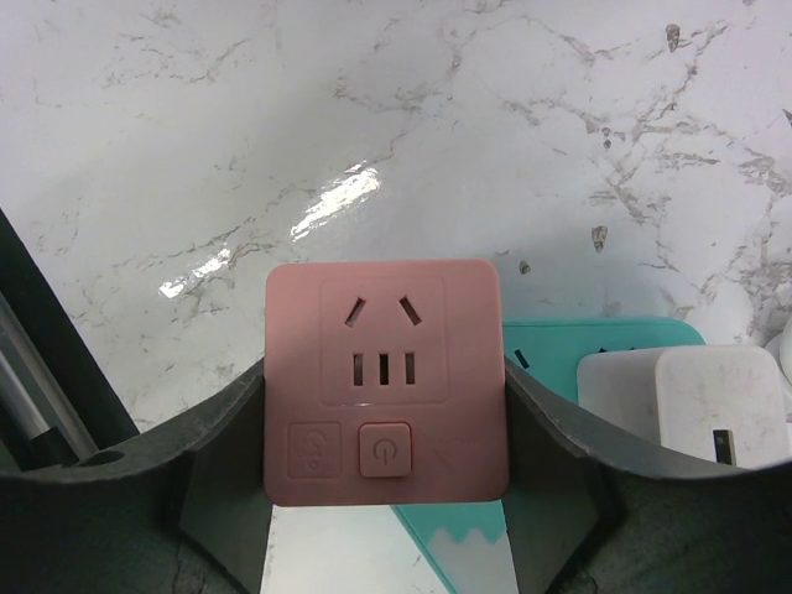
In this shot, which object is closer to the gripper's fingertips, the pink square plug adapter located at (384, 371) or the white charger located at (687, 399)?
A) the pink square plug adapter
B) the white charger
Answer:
A
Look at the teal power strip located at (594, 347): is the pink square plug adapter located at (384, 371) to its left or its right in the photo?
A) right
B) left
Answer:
B
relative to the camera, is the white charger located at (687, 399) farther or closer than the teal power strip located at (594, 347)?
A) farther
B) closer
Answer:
B
